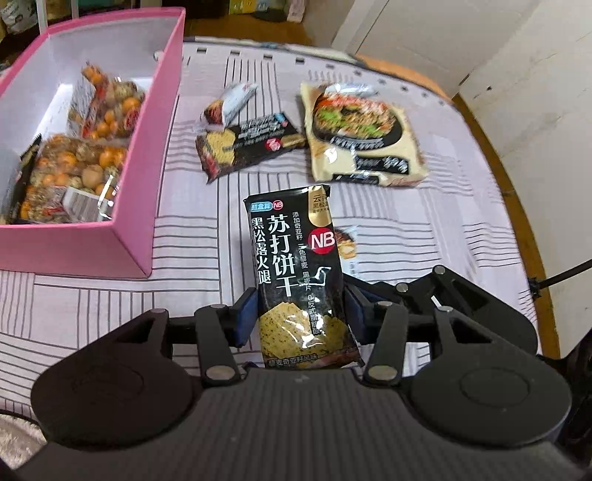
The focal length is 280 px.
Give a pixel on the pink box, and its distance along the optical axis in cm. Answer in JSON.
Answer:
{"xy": [144, 178], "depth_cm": 18.1}

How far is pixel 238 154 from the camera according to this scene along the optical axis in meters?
0.27

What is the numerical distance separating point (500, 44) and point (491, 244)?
64.86 inches

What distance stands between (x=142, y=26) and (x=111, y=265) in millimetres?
285

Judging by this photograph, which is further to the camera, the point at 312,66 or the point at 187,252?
the point at 312,66

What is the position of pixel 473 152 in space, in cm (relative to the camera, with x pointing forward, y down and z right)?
(47.4, -15.9, 35.7)

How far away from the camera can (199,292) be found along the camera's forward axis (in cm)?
22.0

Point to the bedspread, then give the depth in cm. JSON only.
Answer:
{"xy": [426, 237], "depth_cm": 32.8}

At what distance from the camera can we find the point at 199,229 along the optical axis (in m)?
0.24

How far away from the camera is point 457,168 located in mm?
419

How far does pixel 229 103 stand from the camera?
28.4 centimetres

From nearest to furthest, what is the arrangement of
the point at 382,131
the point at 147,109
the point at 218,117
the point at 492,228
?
1. the point at 147,109
2. the point at 218,117
3. the point at 382,131
4. the point at 492,228

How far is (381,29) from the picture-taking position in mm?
1060

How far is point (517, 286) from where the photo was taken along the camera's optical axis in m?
0.37

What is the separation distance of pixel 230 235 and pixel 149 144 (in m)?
0.11

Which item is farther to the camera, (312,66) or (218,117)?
(312,66)

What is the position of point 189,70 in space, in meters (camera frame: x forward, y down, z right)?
(0.328, -0.229, -0.160)

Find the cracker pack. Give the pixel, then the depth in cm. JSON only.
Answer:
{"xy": [298, 266], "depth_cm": 14.2}

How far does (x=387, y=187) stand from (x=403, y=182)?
0.02 metres

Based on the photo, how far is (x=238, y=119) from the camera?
1.027 ft
